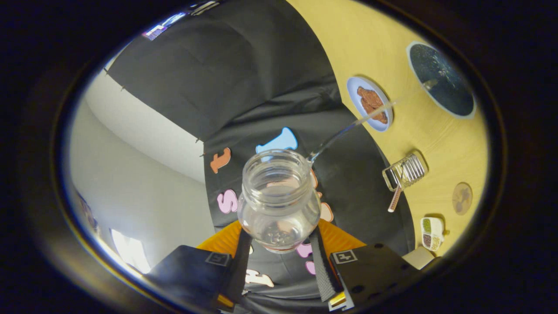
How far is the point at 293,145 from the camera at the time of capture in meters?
0.857

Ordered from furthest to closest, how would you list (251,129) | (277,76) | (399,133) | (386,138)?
(251,129), (277,76), (386,138), (399,133)

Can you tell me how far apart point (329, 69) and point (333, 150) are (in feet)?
2.178

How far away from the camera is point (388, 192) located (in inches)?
20.06

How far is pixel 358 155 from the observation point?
63.7 cm

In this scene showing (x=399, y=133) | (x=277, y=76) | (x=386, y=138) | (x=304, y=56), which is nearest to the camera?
(x=399, y=133)

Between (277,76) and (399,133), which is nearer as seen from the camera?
(399,133)

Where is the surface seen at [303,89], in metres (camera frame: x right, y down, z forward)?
(0.144, -0.594, 0.883)

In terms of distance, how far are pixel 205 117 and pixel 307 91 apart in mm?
904

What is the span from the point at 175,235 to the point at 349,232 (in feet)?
7.276

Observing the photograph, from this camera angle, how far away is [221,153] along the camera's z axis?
4.009ft

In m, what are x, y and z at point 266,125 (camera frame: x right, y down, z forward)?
(-0.122, -0.311, 1.010)

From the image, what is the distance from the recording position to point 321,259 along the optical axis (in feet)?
0.223

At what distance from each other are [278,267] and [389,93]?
102.7 centimetres

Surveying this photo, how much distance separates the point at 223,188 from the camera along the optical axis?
1.067m

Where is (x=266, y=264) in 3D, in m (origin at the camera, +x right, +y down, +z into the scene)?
(-0.105, 0.738, 0.670)

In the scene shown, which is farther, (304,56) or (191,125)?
(191,125)

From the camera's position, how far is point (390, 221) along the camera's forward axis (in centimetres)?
45.4

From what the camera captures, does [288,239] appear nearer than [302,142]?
Yes

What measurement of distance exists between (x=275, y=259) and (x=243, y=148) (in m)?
0.932

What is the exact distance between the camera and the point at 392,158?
1.322 ft

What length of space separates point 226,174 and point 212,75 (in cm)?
89.7

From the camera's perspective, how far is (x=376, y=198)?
20.95 inches
